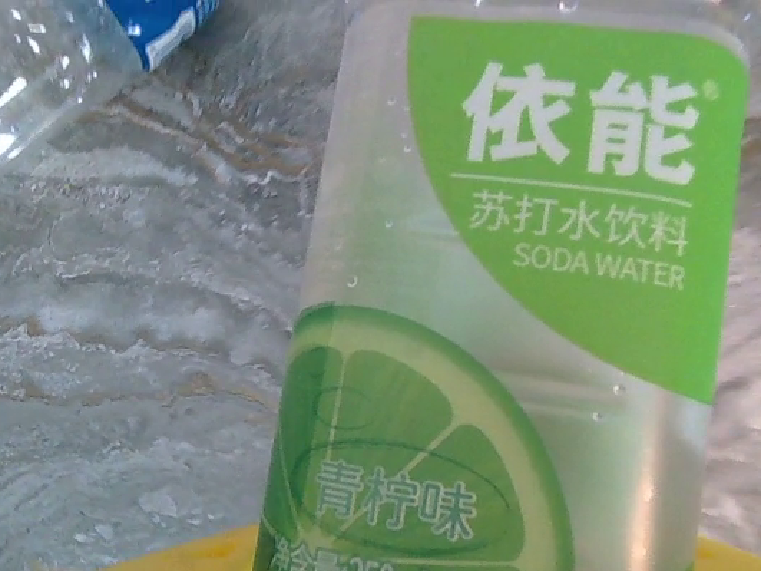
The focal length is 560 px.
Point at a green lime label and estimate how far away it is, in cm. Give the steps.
Pixel: (417, 527)
Edges: (273, 466), (568, 515)
Apparent size = sqrt((568 - 273)^2 + (515 - 466)^2) = 299 px
Real size ≈ 3.4 cm
Depth = focal length * real size / apparent size = 560 * 3.4 / 299 = 6.4 cm
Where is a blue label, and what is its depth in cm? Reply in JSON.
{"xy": [159, 25], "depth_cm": 17.4}
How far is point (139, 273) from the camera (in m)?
0.168
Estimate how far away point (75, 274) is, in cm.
16.7
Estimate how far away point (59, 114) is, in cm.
17.7
